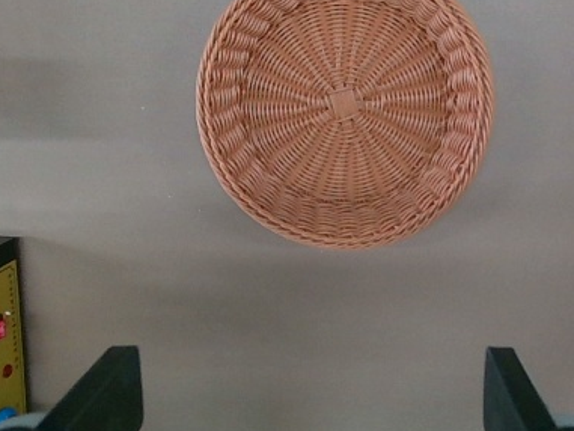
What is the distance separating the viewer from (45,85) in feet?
2.15

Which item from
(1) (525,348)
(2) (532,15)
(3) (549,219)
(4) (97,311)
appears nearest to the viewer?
(2) (532,15)

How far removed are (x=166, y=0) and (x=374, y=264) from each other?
1.194 feet

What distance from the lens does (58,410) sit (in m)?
0.13

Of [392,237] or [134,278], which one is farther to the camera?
[134,278]

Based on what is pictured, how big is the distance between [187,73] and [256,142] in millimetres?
106

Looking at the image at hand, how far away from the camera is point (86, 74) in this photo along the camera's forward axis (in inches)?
25.53

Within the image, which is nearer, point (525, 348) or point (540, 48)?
point (540, 48)

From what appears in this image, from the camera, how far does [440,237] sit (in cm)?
64.6

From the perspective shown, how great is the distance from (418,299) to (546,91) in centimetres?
27.3

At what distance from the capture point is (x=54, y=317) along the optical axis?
2.369 ft

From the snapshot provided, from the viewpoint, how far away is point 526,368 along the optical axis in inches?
26.52

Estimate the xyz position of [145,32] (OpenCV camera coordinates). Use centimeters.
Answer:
(-14.9, -19.5, 62.9)

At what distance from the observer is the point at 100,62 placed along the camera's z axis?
0.64 metres

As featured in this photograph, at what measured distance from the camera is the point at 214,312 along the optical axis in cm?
69.9

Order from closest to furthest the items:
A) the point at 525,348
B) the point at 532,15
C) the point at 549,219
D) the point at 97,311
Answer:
the point at 532,15
the point at 549,219
the point at 525,348
the point at 97,311

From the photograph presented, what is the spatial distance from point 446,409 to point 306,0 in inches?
19.46

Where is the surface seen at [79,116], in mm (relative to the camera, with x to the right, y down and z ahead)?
(-224, -109, 661)

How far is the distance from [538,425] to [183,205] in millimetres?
585

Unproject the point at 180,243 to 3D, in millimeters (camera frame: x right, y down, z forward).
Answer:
(-118, 30, 683)

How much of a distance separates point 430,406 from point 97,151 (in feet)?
1.58

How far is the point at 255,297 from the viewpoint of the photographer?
689 millimetres

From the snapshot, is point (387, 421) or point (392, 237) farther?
point (387, 421)
